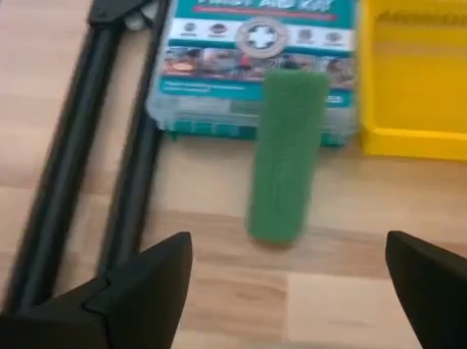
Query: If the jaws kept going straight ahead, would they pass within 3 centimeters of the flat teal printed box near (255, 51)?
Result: No.
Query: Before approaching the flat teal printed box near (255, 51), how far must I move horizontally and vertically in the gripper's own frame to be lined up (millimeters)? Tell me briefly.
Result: Move 16 millimeters to the left and 66 millimeters up.
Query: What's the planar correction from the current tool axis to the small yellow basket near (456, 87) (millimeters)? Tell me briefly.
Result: It's 146 millimeters to the right and 40 millimeters up.
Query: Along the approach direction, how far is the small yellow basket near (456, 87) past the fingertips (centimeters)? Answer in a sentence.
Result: The axial distance from the jaws to the small yellow basket near (456, 87) is 18.3 centimeters.
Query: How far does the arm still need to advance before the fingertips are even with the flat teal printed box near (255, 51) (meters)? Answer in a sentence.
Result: The flat teal printed box near (255, 51) lies ahead of the gripper tips, along the gripper axis, by 0.154 meters.
